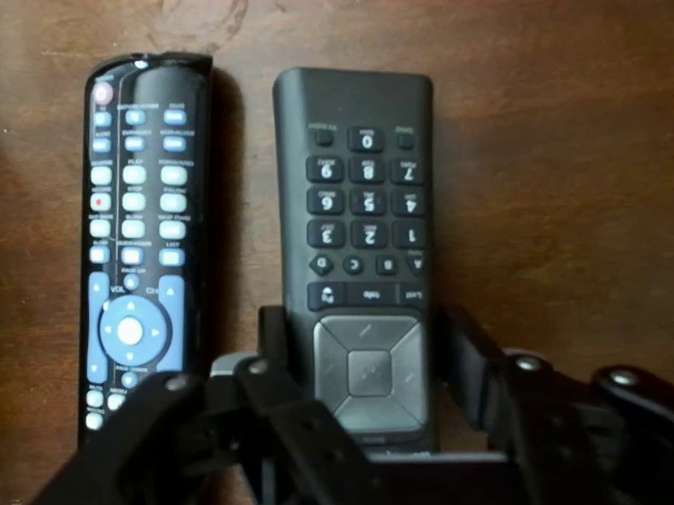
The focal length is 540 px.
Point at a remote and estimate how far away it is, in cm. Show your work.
Position in the image: (351, 114)
Edge pixels: (282, 261), (430, 259)
Size in pixels = √((430 - 282)² + (261 - 259)²) = 148 px
True size ≈ 4.5 cm
Distance from the camera = focal length × true size / size in pixels = 540 × 4.5 / 148 = 16.4 cm
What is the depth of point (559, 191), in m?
0.185
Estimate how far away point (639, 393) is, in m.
0.111
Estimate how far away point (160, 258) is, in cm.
19.0
